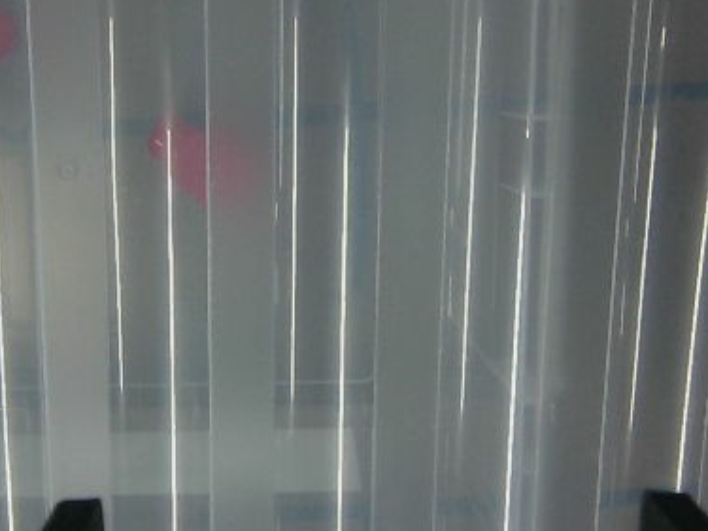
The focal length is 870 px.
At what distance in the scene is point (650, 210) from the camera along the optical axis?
503mm

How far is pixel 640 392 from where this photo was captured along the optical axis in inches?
20.89

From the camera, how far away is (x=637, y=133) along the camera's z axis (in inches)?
19.35

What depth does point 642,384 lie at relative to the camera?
52.9 cm

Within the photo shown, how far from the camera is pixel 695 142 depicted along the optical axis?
0.495m

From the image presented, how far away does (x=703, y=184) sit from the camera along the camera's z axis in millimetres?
502

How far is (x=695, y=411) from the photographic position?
536 mm

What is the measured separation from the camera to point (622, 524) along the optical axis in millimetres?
551

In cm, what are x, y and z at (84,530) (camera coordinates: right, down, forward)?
(-4.1, 4.0, 13.4)

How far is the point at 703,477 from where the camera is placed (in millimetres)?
548

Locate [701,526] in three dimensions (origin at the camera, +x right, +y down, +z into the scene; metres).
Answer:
(0.052, 0.039, 0.137)
